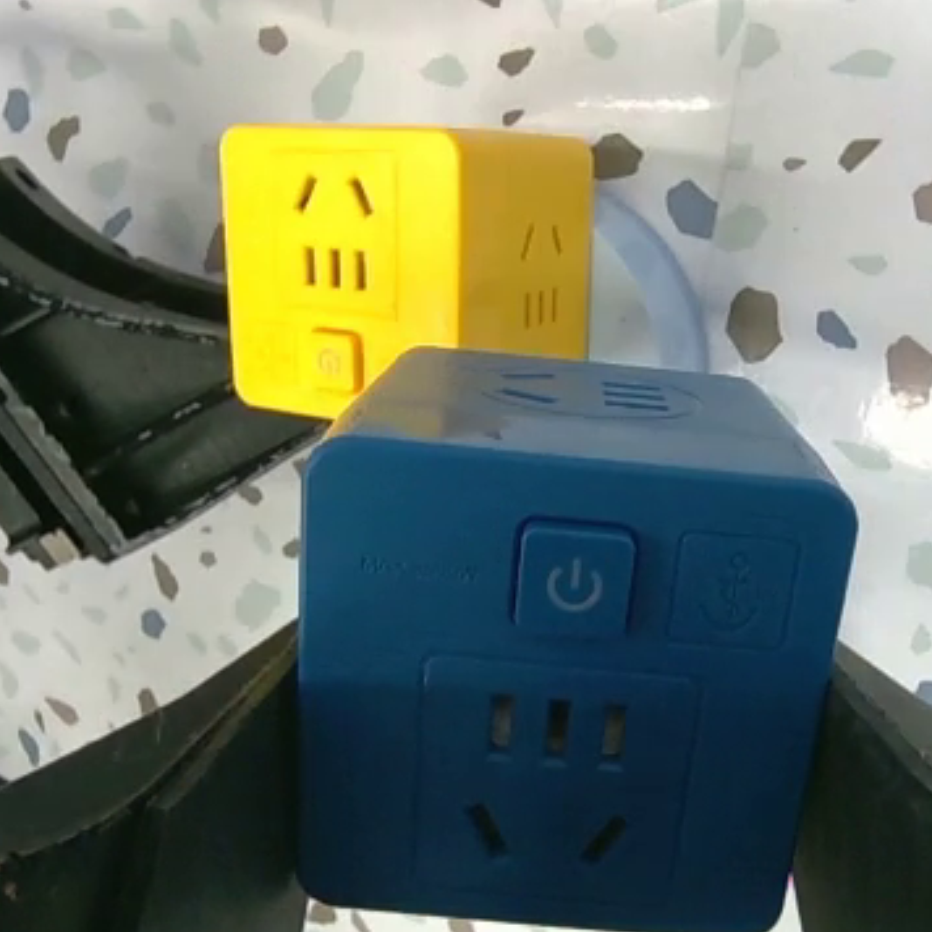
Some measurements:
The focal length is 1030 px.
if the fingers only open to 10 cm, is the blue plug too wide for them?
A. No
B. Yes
A
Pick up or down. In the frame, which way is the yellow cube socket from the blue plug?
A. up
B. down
A
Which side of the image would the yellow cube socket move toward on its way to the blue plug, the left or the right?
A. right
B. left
A
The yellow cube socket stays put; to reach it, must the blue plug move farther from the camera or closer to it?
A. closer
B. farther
B
